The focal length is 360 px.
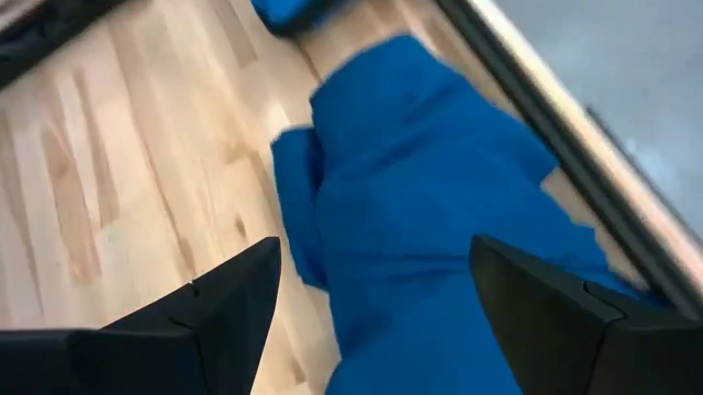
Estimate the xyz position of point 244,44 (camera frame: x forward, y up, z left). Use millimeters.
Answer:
(407, 174, 121)

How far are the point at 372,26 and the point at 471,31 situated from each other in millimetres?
100

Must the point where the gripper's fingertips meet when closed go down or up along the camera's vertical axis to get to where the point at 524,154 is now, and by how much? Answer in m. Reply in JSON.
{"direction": "up", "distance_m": 0.051}

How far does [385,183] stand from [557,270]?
0.547ft

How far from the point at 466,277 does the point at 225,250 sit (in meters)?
0.240

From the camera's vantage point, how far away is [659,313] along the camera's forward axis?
6.1 centimetres

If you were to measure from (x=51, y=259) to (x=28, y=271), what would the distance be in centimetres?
3.5

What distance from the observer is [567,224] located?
0.239 meters

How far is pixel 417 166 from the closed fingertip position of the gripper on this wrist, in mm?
145

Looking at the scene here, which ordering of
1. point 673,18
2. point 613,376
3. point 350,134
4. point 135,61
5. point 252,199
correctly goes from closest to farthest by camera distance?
point 613,376
point 350,134
point 252,199
point 135,61
point 673,18

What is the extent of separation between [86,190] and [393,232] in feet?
1.282

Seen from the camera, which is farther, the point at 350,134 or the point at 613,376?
the point at 350,134

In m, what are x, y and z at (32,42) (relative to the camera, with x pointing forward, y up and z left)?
(0.474, 0.207, 0.425)

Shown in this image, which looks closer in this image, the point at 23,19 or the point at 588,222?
the point at 588,222

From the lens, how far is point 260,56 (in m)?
0.397

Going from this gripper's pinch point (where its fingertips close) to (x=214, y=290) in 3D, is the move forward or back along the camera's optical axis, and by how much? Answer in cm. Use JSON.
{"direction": "back", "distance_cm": 3.7}

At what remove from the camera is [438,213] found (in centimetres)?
23.5

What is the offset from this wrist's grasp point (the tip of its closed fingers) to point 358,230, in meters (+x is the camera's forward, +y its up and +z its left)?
(0.137, -0.005, 0.005)

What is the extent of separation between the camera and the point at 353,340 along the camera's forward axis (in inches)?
9.78

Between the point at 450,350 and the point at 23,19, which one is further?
the point at 23,19

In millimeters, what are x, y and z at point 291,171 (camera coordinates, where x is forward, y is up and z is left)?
(316, 22, 52)

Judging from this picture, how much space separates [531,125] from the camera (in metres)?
0.302

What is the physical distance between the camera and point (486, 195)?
24.2cm

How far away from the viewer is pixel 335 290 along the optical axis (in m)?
0.274

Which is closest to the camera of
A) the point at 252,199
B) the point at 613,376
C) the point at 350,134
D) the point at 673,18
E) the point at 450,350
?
the point at 613,376

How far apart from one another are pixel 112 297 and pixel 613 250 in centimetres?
47.6

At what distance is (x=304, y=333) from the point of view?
32.3cm
